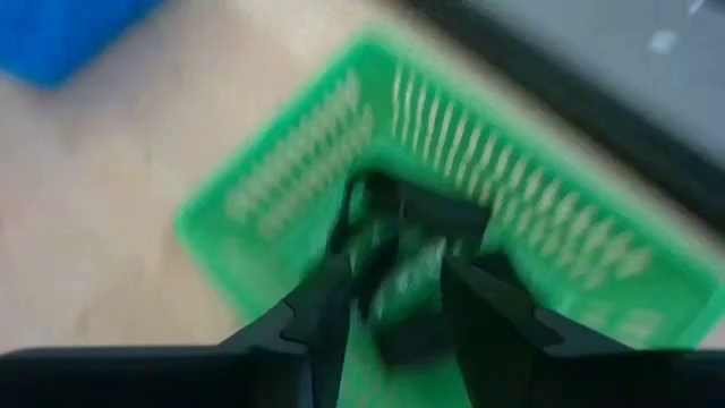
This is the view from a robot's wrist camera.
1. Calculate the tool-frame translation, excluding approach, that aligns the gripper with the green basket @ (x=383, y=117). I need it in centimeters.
left by 0.1 cm, then up by 3.3 cm
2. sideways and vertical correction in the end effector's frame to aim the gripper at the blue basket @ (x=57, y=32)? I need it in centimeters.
left by 19.6 cm, then up by 7.7 cm
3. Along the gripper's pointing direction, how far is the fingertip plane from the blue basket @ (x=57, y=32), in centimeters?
approximately 14.5 cm
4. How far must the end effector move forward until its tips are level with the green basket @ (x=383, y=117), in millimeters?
approximately 90 mm
